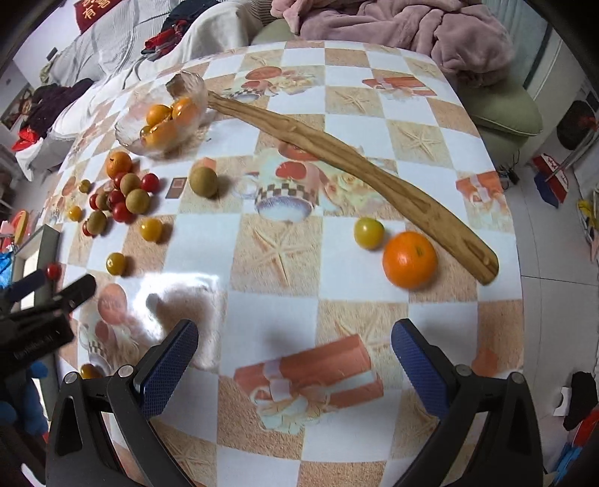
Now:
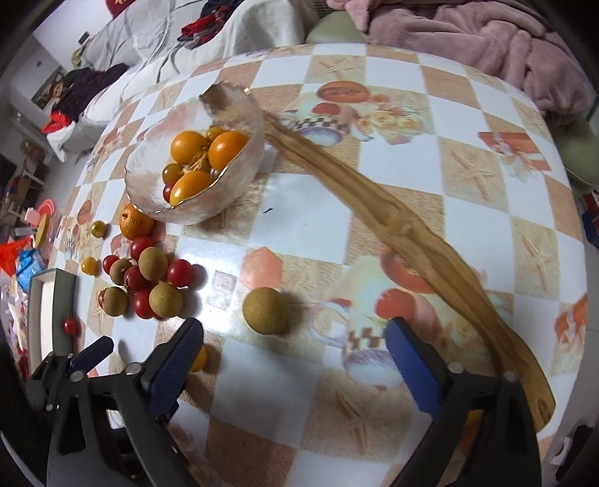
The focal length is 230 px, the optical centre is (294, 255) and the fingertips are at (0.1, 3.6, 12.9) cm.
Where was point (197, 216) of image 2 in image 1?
[162, 150]
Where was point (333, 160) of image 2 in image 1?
[249, 106]
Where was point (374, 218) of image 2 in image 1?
[271, 127]
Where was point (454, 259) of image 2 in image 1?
[329, 138]
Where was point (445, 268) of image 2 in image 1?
[322, 142]
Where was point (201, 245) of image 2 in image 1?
[164, 167]
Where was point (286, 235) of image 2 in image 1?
[219, 148]
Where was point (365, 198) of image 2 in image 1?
[267, 119]
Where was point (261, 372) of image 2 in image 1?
[199, 229]
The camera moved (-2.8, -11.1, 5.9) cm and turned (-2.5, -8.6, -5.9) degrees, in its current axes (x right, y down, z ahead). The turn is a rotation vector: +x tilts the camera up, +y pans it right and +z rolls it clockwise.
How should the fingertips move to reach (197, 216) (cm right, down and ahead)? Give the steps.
Match in image 1: (162, 150)
Lens distortion: too large to triangulate
Estimated depth ≈ 14.1 cm
Right of the camera ≈ -6.4 cm
Down from the camera ≈ -2.6 cm
From the fingertips = (right, down, depth) - fingertips = (-6.4, -2.6, 14.1) - (0.1, 3.6, 12.9) = (-6.5, -6.2, 1.2) cm
If I closed now, would that point be between the fingertips? no
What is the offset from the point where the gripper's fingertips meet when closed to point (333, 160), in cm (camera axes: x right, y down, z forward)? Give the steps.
Match in image 1: (249, 106)
Lens distortion: too large to triangulate
Estimated depth ≈ 15.3 cm
Right of the camera ≈ 2.8 cm
Down from the camera ≈ -6.8 cm
From the fingertips = (right, down, depth) - fingertips = (2.8, -6.8, 15.3) - (0.1, 3.6, 12.9) = (2.7, -10.4, 2.4) cm
If I closed now, would that point be between the fingertips? no
